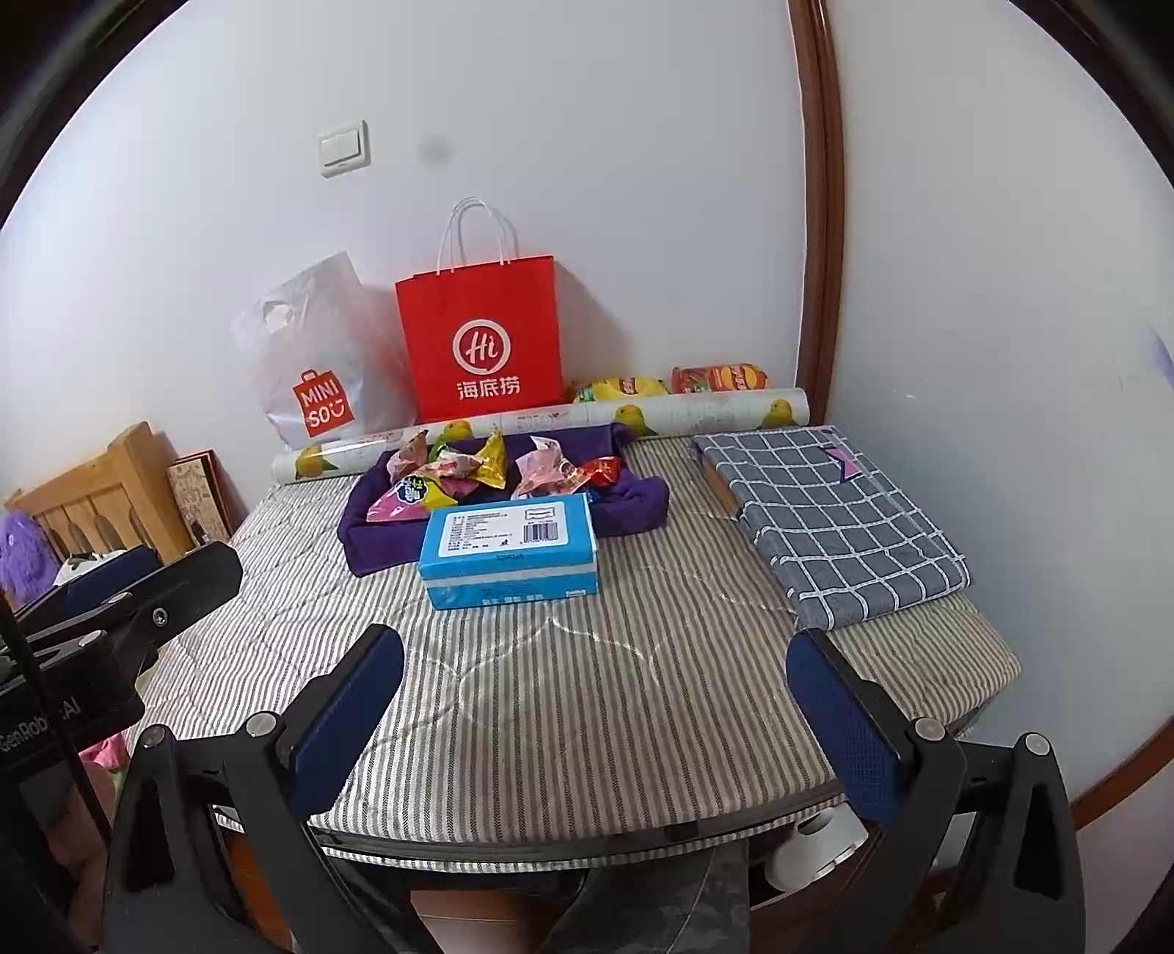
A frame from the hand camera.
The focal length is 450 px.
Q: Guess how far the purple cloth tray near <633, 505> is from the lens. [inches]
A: 18.2 inches.
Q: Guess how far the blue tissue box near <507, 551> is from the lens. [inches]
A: 14.8 inches.
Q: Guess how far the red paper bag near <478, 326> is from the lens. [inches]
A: 23.3 inches.
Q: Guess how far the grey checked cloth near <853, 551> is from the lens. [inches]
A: 15.8 inches.
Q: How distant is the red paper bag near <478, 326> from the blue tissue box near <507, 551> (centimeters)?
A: 37.2 centimeters.
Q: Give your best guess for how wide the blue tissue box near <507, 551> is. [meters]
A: 0.097 meters.
